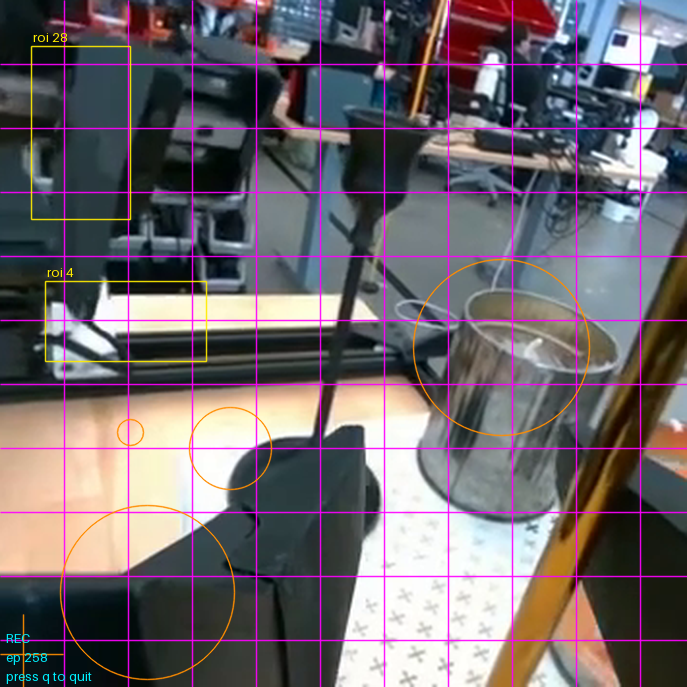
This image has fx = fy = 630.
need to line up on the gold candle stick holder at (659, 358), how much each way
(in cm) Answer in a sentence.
The sideways and vertical offset from the gripper's axis to the gold candle stick holder at (659, 358) is 1.8 centimetres to the right and 3.0 centimetres up.
